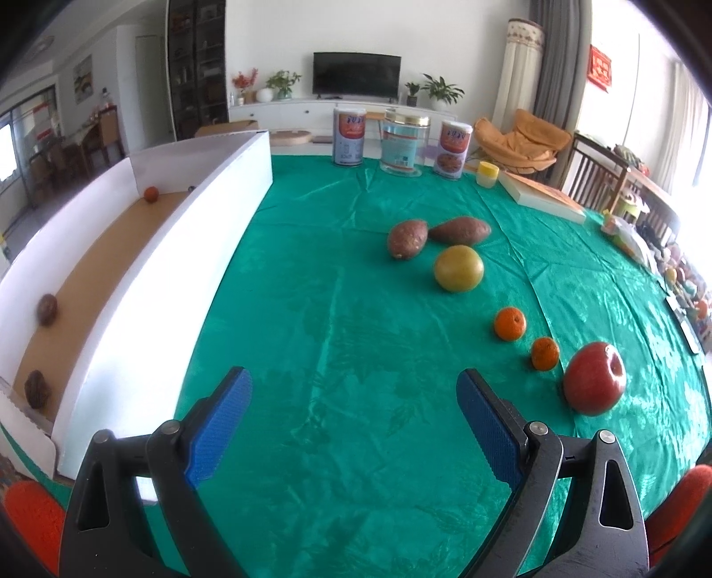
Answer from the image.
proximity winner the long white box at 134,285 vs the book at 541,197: long white box
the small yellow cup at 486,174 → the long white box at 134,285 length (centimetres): 60.4
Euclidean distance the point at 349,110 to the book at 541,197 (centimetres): 43.5
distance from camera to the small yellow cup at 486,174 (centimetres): 49.0
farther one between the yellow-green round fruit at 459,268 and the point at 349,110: point at 349,110
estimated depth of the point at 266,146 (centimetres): 37.5
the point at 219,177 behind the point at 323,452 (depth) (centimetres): 7.1
